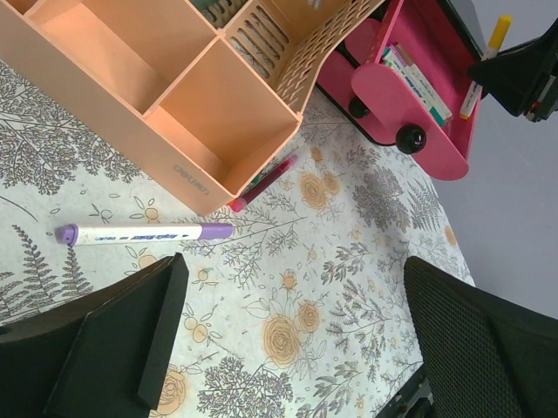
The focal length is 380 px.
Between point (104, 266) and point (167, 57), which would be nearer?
point (104, 266)

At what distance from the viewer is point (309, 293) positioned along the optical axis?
0.354m

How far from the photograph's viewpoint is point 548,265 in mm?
646

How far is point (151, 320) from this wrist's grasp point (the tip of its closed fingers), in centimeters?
5.7

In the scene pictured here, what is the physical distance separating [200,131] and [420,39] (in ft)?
0.995

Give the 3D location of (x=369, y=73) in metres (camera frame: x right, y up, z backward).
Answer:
(0.084, 0.126, -0.344)

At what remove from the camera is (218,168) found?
329mm

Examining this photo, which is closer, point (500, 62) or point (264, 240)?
point (264, 240)

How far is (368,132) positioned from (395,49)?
0.168 m

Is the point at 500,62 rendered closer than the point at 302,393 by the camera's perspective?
No

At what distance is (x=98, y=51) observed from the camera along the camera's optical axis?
26.1cm

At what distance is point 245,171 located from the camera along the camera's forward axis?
301mm

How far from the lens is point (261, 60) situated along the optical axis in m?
0.434

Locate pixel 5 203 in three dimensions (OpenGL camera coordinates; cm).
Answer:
(-15.1, 0.3, -21.4)

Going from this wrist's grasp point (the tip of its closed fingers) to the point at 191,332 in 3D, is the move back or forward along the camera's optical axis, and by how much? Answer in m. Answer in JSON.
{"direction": "forward", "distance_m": 0.110}

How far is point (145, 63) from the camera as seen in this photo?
0.283 metres

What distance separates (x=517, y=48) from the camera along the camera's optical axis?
36.2 cm

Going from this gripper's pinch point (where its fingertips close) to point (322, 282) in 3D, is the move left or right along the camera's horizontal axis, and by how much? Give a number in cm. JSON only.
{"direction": "right", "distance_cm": 3.8}

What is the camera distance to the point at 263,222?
0.347 metres

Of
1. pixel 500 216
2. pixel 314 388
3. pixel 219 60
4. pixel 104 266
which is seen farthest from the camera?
pixel 500 216

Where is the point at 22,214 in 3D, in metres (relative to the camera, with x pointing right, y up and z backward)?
(-0.144, -0.003, -0.217)

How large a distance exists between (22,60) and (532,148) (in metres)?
0.730

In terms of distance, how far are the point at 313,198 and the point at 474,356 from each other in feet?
1.086

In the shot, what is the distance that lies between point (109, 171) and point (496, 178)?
2.213 ft

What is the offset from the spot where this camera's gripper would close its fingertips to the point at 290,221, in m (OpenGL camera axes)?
(0.007, 0.008, -0.225)

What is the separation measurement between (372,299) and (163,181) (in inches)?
10.53

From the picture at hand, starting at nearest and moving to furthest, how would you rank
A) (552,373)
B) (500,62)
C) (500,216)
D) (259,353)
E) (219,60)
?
(552,373) < (219,60) < (259,353) < (500,62) < (500,216)
